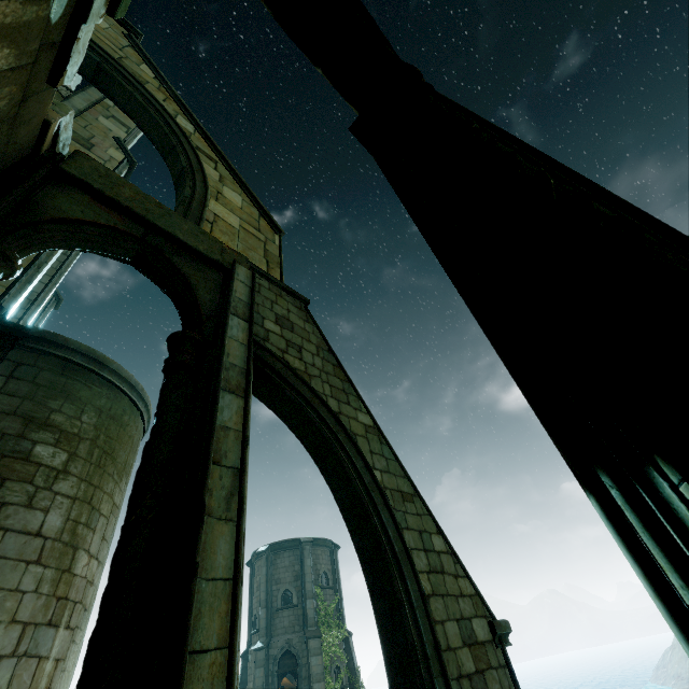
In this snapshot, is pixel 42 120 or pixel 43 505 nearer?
pixel 42 120

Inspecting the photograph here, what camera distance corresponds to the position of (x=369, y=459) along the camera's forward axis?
19.6 ft

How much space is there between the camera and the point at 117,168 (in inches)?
500

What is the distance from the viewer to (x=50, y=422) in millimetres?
6852

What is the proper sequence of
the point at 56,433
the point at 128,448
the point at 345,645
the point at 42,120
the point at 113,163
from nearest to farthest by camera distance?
the point at 42,120
the point at 56,433
the point at 128,448
the point at 113,163
the point at 345,645

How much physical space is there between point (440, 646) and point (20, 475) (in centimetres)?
735

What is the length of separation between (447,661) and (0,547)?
6895 mm

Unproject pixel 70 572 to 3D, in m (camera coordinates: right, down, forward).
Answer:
(-4.98, 4.14, 6.26)

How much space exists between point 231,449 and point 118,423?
19.7 ft

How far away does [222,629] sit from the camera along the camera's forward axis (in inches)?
115

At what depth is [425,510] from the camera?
20.5 ft

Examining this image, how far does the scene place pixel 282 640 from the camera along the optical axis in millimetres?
22156

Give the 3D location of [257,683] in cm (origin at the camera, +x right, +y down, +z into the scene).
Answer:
(-526, 2053, 2089)

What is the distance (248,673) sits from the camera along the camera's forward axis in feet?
74.5

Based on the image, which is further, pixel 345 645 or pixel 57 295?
pixel 345 645

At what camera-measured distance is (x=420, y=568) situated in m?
5.23

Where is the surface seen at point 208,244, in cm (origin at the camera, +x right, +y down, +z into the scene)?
(-247, -180, 624)

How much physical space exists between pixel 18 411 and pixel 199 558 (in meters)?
6.01

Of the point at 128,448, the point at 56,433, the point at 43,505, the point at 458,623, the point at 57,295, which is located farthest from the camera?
the point at 57,295

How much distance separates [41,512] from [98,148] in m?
12.7

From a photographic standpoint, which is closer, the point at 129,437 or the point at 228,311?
the point at 228,311

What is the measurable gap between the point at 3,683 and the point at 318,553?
24.5m

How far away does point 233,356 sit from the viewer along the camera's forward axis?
16.3ft
